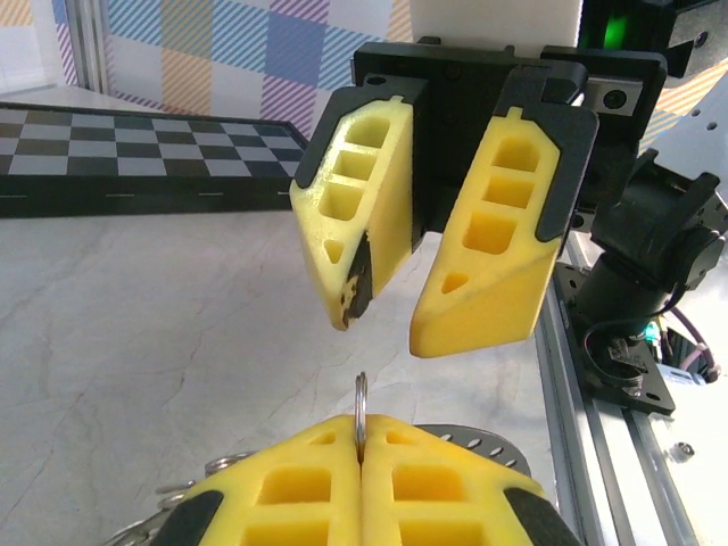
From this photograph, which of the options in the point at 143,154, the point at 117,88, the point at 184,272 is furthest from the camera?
the point at 117,88

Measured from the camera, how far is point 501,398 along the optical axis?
31.7 centimetres

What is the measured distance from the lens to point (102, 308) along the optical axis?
1.022 ft

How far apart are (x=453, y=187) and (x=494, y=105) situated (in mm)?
33

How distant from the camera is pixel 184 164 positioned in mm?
437

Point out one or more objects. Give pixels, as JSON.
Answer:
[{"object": "keyring", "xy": [362, 400]}]

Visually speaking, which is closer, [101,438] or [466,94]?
[466,94]

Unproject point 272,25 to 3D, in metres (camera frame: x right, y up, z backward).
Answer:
(-0.126, 0.367, -0.654)

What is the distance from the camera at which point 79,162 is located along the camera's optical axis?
39.6cm

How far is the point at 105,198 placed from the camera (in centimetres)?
39.6

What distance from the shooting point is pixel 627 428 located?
31.8 centimetres

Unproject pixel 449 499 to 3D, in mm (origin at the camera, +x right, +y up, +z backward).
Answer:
(15, -36, -72)

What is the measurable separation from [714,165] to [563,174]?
293 millimetres

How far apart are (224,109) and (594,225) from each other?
1.978 ft

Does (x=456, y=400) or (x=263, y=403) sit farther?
(x=456, y=400)

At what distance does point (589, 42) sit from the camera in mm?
210

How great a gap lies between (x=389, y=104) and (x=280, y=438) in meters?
0.199

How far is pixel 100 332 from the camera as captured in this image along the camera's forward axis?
0.962ft
